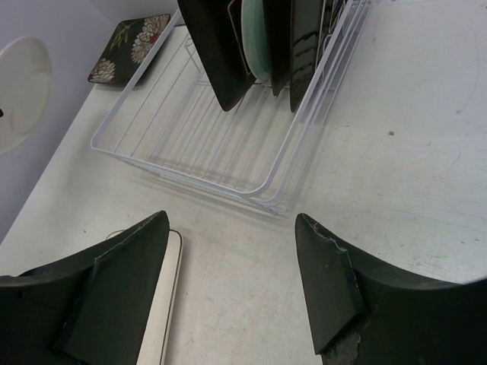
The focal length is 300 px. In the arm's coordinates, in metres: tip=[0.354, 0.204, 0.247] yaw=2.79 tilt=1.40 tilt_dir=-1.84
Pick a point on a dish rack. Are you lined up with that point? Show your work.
Dish rack: pixel (246, 155)
Where the gripper would land if lowered straight down: (328, 290)
Offset right in the image ~ -0.095 m
Offset up in the image ~ 0.202 m
Image right, in the arm's axes = (cos(yaw), sin(yaw)) = (cos(2.79), sin(2.79)) = (-0.939, 0.344)
Image up, in the arm's axes = (-sin(yaw), cos(yaw)) = (-0.344, -0.939)
Move = offset right * image right + offset up * image up = -0.095 * (-0.939, 0.344) + 0.202 * (-0.344, -0.939) = (0.020, -0.222) m
New position = tip + move = (0.354, 0.204) + (0.020, -0.222) = (0.374, -0.018) m
Distance to move = sqrt(0.020**2 + (-0.222)**2) = 0.223 m
Lined up (within 0.02 m)? 0.223 >= 0.02, so no
